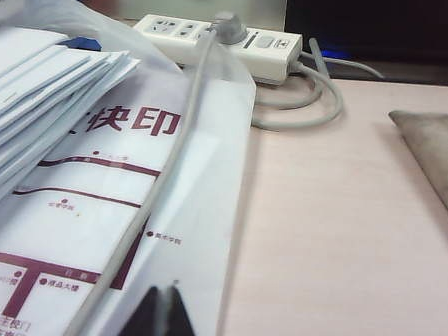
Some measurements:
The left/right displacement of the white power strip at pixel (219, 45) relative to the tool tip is 18 mm right.
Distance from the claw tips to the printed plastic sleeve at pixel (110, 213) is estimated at 187 mm.
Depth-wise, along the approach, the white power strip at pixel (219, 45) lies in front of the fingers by 377 mm.
